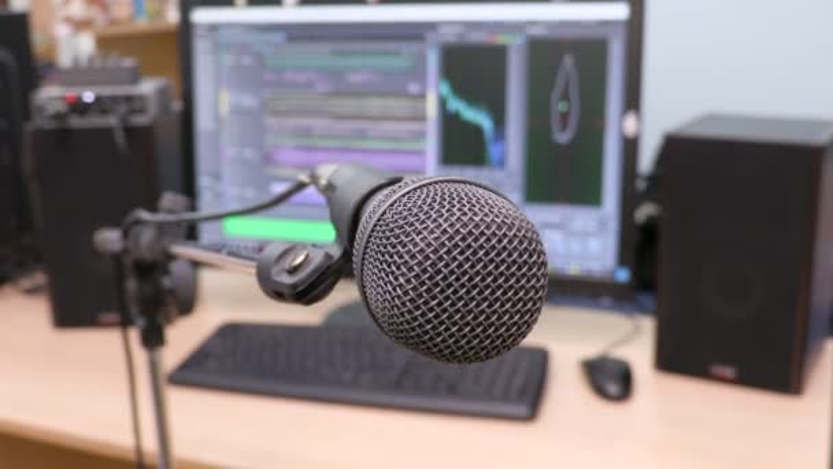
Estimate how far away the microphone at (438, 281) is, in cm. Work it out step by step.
Edges: (351, 266), (547, 266)
Real span across the line of sight: about 9.7 cm
Span in pixels = 547 - 351 = 196 px
Focal length: about 910 px
Distance from the camera = focal length * real span / span in pixels = 910 * 9.7 / 196 = 45.0 cm
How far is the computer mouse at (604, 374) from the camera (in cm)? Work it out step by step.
Edges: (585, 374), (632, 374)
Real span across the line of sight: about 5.2 cm
Span in pixels = 632 - 585 = 47 px
Distance from the camera = focal length * real span / span in pixels = 910 * 5.2 / 47 = 100.7 cm
